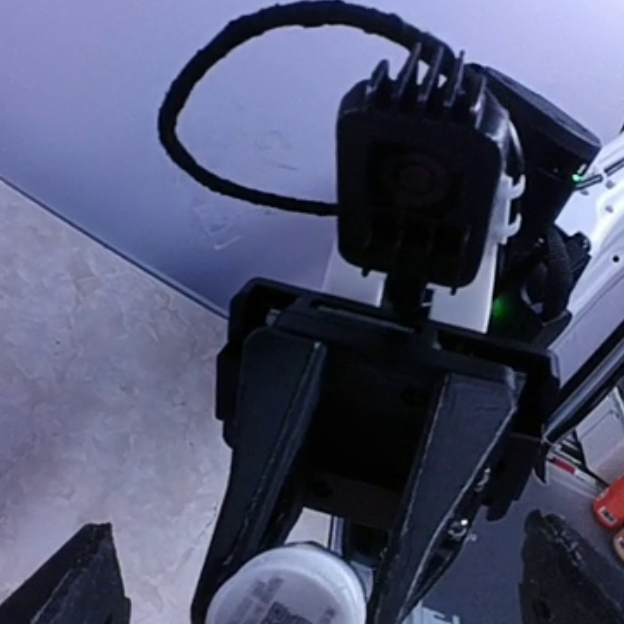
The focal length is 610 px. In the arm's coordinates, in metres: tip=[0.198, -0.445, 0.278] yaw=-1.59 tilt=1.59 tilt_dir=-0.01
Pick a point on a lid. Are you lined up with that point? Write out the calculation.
Lid: pixel (291, 605)
Going straight down, the gripper lands at: (308, 566)
Error right in the picture ≈ -0.001 m
Error up in the picture ≈ -0.006 m
Picture right, in the arm's axes = (cos(yaw), sin(yaw)) = (cos(-1.59), sin(-1.59)) = (-0.019, -1.000)
Picture up, in the arm's axes = (-sin(yaw), cos(yaw)) = (1.000, -0.019)
Move = error right · picture right + error up · picture up = -0.001 · (-0.019, -1.000) + (-0.006) · (1.000, -0.019) = (-0.006, 0.001) m
Target = tip + move = (0.198, -0.445) + (-0.006, 0.001) = (0.192, -0.444) m
Length of the move = √((-0.006)² + 0.001²) = 0.006 m
Lined up (within 0.02 m)? 0.006 < 0.02, so yes
